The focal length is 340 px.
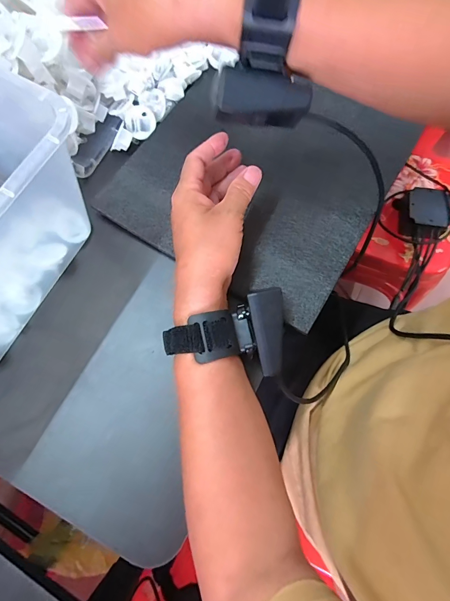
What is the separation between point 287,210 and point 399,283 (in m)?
0.429

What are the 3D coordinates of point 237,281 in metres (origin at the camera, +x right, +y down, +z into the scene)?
(0.012, -0.018, 0.322)

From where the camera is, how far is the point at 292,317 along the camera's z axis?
0.997 ft

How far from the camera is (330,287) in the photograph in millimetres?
313

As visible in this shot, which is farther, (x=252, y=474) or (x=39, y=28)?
(x=39, y=28)

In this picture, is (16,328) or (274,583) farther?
(16,328)

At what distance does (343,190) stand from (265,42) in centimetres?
15.9

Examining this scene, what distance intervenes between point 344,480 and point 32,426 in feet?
0.852

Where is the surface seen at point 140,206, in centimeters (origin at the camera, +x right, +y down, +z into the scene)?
(-8.5, -9.5, 34.2)

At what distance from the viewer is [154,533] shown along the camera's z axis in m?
0.274

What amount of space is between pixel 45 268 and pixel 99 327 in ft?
0.256

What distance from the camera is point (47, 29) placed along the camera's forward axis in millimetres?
310

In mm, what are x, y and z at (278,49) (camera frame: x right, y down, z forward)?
(37, -175, 236)

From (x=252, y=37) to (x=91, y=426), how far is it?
1.057 ft

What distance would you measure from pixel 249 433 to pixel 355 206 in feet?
0.790

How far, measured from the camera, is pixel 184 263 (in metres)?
0.264

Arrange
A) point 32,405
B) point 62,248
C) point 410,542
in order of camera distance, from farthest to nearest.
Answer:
point 62,248, point 32,405, point 410,542

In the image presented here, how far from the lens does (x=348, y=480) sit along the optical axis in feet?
0.831

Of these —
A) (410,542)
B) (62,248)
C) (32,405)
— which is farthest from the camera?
(62,248)

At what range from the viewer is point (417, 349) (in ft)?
1.148

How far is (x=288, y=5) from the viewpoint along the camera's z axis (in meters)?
0.219

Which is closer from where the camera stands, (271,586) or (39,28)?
(271,586)

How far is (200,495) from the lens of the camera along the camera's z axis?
224 millimetres
